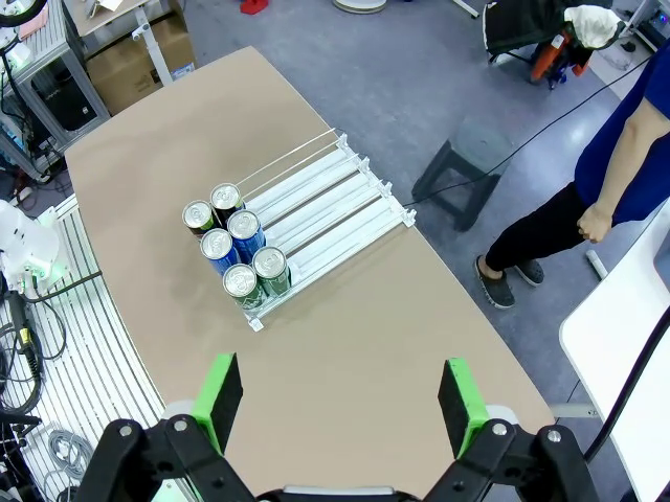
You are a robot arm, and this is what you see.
depth from camera for the point at (372, 93)
Use inches. No need to be exact. Tell me briefly.
Approximately 77 in.
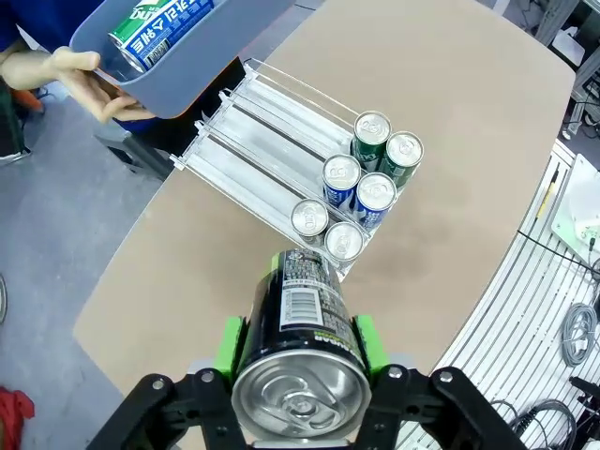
depth from camera for the point at (444, 336)
Use inches. No need to be exact. Tell me briefly.
Approximately 21 in.
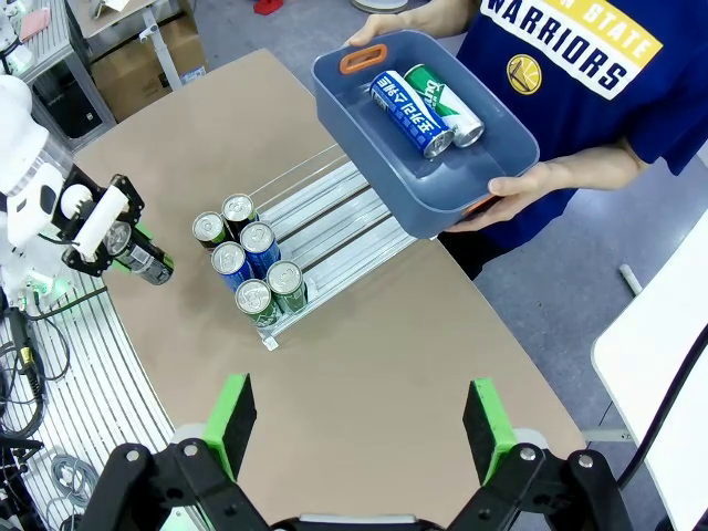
depth from camera for the point at (611, 48)
Use inches. No need to be exact. Tell me briefly.
Approximately 15 in.
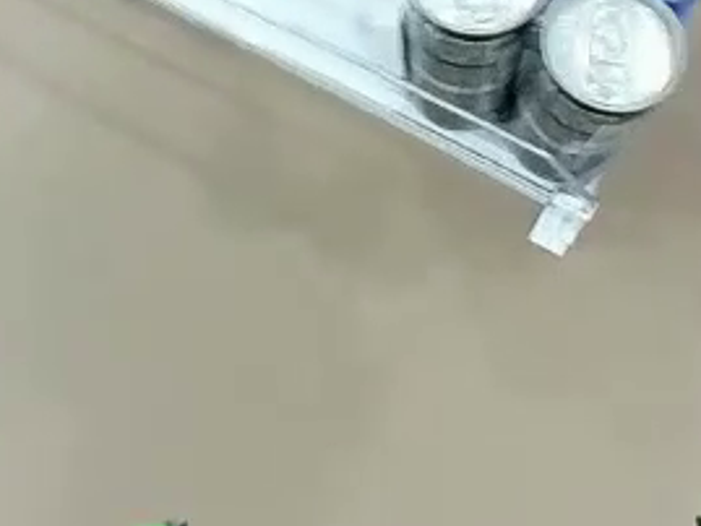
depth from camera for the point at (201, 503)
Use inches. No need to be exact. Tell me briefly.
Approximately 17 in.
